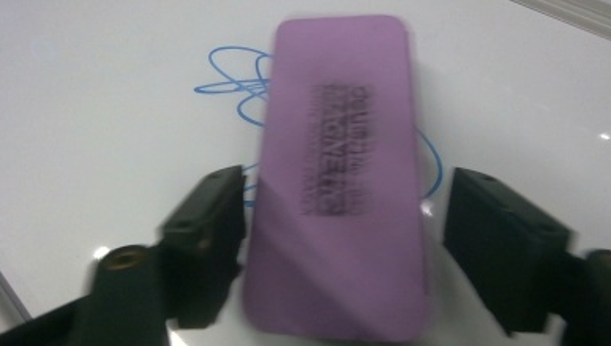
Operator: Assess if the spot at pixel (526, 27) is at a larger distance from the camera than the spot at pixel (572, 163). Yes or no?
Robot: yes
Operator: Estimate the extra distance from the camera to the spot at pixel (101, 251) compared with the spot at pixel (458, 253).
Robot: 1.9 in
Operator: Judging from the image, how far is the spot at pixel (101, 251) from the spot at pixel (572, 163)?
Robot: 7.2 in
